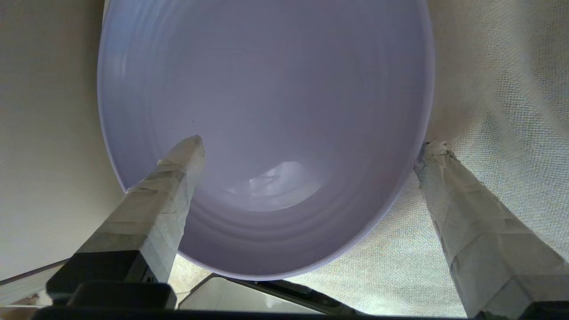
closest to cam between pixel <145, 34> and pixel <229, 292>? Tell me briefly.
Of pixel <229, 292> and pixel <145, 34>, the one nearer the lens is pixel <145, 34>.
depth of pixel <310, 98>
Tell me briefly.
In this image, the depth of pixel <310, 98> is roughly 5.9 inches.
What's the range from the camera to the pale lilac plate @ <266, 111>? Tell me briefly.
The pale lilac plate @ <266, 111> appears at a camera distance of 6.4 inches.
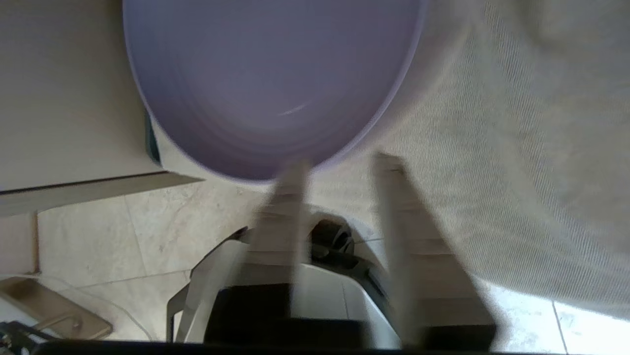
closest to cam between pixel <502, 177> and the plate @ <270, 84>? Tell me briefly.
Of the plate @ <270, 84> and pixel <502, 177>, the one nearer the lens is pixel <502, 177>.
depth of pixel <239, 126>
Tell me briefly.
In this image, the depth of pixel <239, 126> is roughly 8.5 inches.
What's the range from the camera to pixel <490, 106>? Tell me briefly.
Pixel <490, 106> appears at a camera distance of 5.8 inches.
